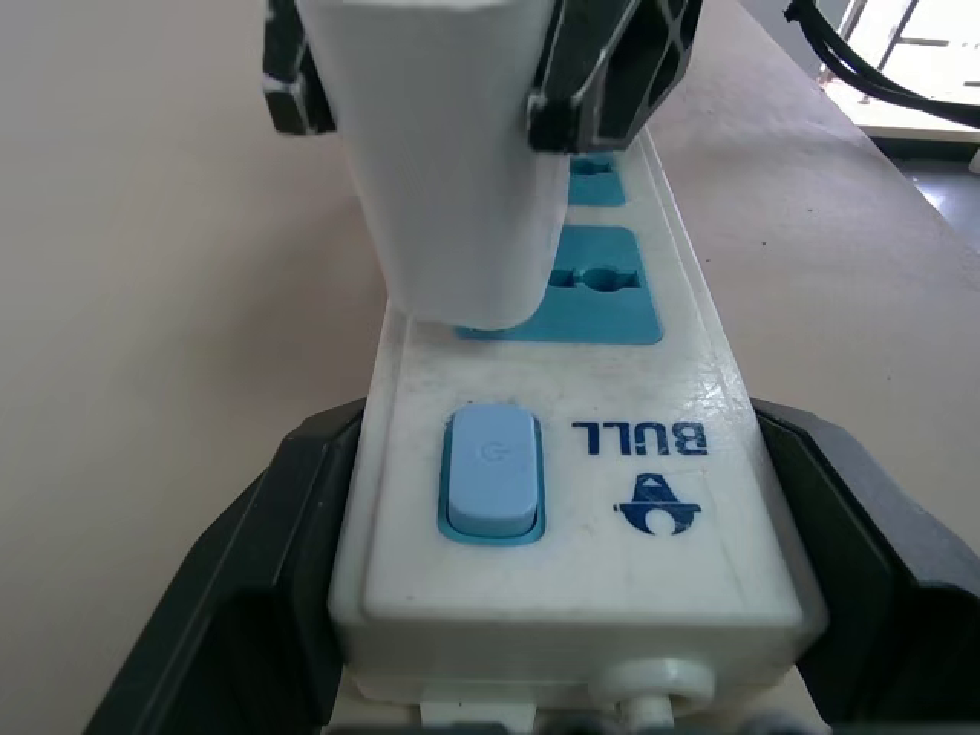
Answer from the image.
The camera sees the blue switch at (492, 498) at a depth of 0.07 m.
